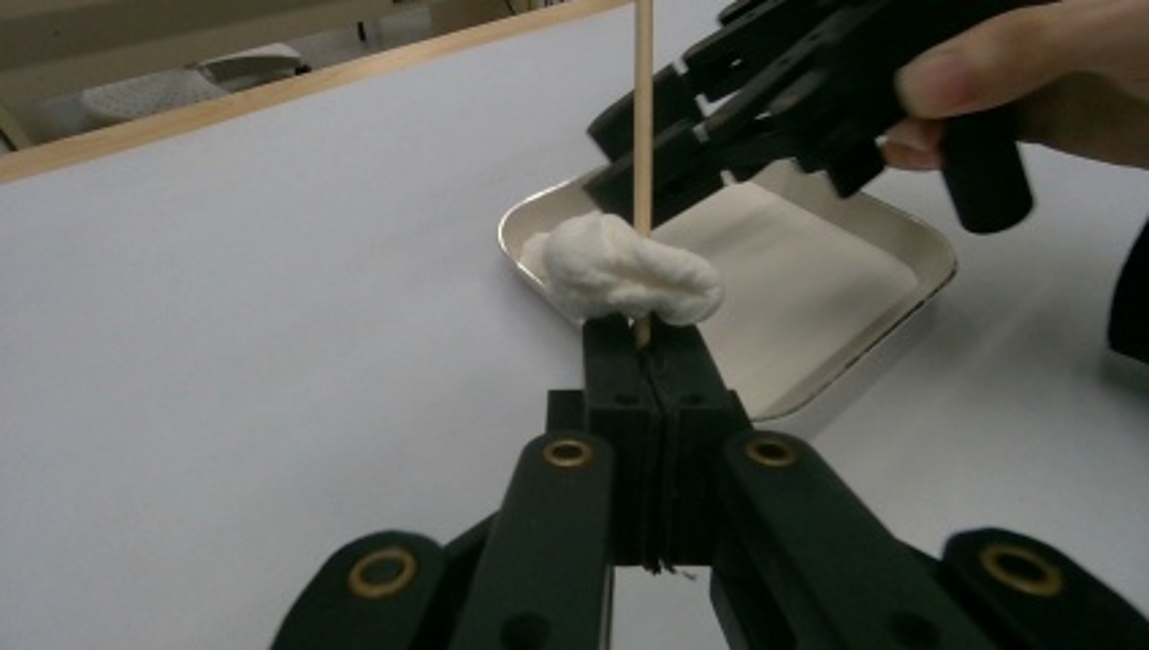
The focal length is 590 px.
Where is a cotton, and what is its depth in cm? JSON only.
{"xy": [608, 272], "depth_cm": 9.8}
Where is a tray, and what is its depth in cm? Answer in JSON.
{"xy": [830, 264], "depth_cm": 25.9}
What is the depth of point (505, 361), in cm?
22.5
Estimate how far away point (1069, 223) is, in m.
0.28
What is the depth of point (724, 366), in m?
0.22
